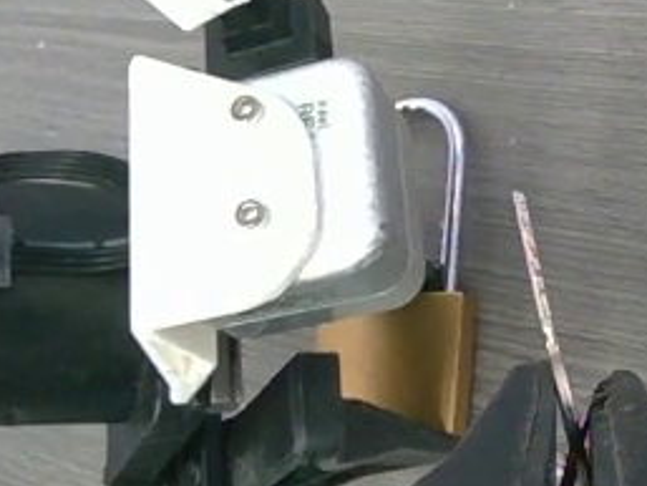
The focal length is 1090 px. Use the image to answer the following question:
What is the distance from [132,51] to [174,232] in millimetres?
303

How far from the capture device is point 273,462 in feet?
0.807

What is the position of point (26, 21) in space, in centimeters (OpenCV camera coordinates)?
(-12.8, -9.9, 53.5)

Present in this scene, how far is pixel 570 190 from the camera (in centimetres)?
33.8

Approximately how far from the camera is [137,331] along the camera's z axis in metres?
0.210

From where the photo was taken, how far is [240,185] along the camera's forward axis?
0.194 meters

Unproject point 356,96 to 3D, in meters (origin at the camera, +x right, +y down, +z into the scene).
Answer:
(0.006, -0.025, 0.193)

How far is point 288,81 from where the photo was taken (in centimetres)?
19.7

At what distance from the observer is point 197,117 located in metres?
0.198

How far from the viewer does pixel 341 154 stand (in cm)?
19.2

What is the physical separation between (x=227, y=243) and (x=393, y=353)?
0.161 metres

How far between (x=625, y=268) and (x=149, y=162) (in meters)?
0.171

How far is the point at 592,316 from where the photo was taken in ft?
1.061

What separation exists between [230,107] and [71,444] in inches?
11.38

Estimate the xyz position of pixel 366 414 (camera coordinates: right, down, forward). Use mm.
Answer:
(12, 45, 289)

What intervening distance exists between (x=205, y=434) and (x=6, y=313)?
5.6 centimetres

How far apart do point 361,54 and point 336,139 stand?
0.722ft

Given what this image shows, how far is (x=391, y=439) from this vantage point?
29.3cm
